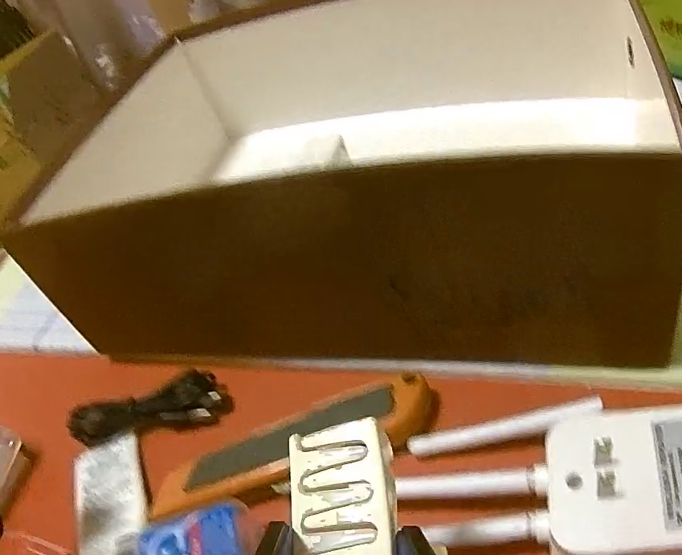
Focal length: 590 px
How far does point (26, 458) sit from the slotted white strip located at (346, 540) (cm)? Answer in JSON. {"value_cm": 29.5}
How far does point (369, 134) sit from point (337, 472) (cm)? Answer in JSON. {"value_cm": 35.5}
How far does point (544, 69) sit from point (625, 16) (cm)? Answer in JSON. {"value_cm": 8.0}
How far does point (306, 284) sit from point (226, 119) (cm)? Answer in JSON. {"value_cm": 29.6}
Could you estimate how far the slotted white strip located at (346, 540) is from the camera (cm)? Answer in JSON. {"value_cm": 12.4}
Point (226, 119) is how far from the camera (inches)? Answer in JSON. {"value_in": 20.2}
